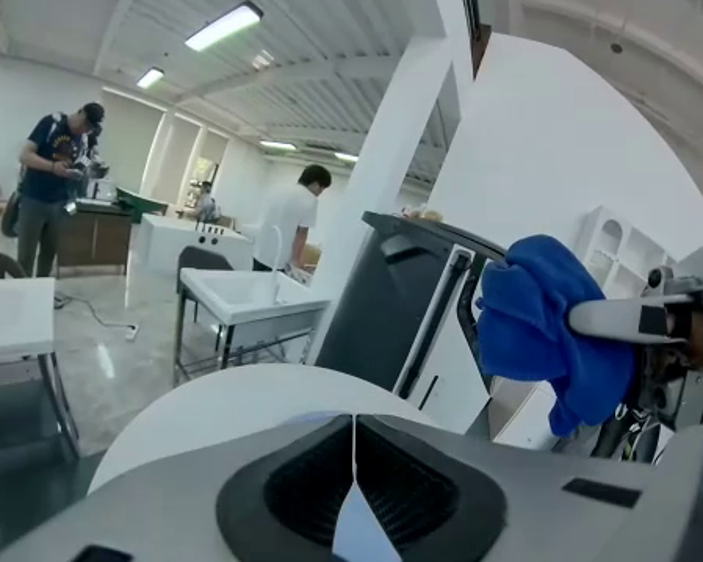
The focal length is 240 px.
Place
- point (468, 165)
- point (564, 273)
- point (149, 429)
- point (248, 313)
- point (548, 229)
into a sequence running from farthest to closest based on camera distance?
point (468, 165), point (548, 229), point (248, 313), point (149, 429), point (564, 273)

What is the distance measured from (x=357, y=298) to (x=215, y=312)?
1.834 feet

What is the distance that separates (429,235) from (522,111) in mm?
2169

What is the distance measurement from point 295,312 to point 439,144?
3.168m

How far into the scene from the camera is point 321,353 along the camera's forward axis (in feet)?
3.076

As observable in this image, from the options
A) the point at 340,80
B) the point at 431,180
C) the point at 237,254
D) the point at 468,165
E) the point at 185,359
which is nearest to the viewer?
the point at 185,359

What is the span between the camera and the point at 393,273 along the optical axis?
0.792 m

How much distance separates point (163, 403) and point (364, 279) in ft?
2.319

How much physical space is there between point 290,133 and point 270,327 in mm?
4608

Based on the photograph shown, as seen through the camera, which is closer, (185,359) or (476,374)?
(476,374)

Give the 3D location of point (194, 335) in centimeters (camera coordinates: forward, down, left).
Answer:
(171.8, 43.9, 130.0)

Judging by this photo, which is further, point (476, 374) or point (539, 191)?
point (539, 191)

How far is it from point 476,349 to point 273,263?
1.590 meters

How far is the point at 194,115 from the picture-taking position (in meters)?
3.910

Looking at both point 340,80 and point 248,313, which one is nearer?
point 248,313

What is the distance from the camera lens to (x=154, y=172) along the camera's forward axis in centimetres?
382.8

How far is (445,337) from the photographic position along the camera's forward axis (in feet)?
2.389

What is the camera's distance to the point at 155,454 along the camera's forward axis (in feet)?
0.522

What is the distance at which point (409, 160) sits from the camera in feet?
4.575

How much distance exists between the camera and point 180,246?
2615mm

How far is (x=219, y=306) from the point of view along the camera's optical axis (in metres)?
0.839

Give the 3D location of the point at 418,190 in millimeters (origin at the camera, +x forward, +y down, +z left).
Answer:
(4314, -1747, -1277)

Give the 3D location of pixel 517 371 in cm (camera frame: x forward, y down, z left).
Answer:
(16.1, 7.2, -13.5)
